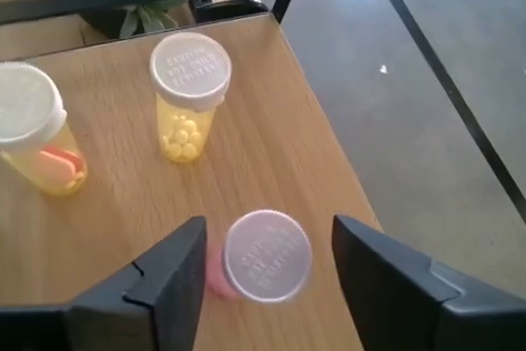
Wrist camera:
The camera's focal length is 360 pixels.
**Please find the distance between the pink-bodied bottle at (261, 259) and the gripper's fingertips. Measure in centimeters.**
1.2

